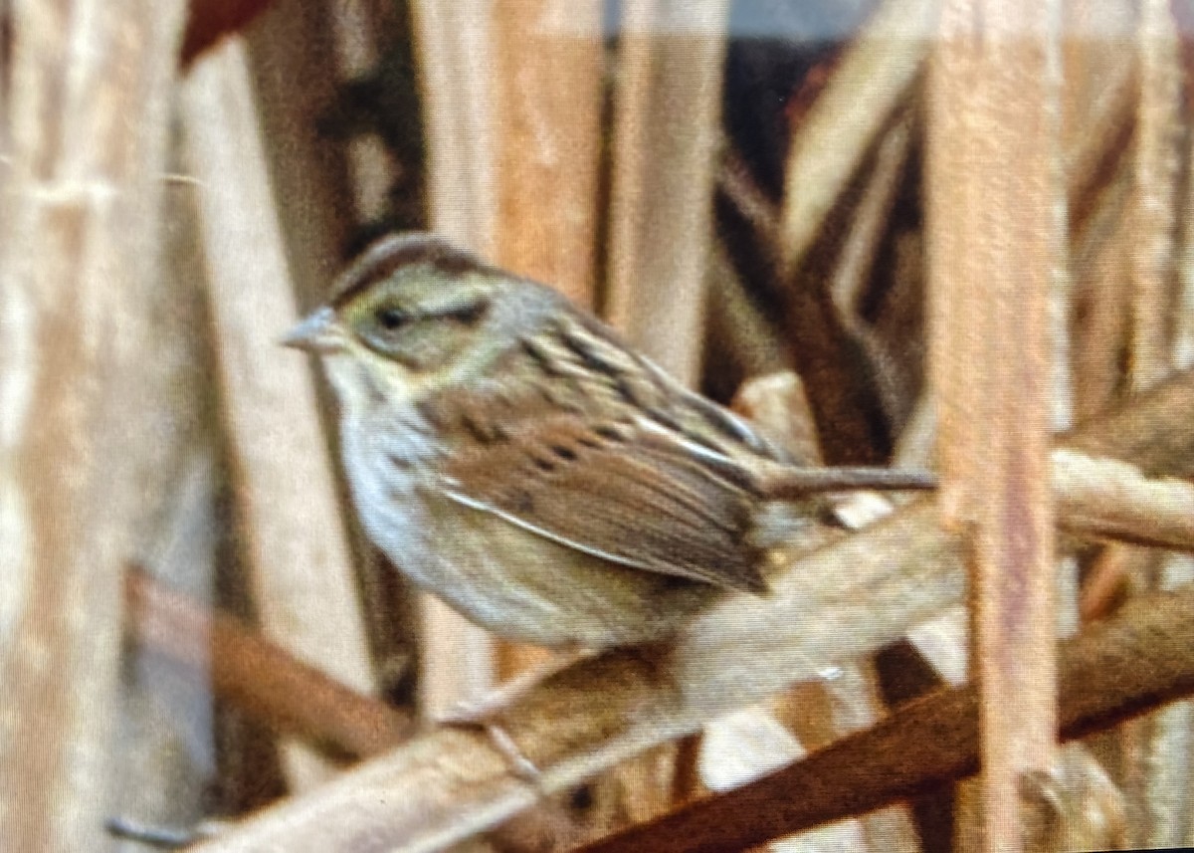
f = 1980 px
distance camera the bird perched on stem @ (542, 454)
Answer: About 37.9 centimeters.
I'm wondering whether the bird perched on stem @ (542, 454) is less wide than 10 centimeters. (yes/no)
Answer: Yes.
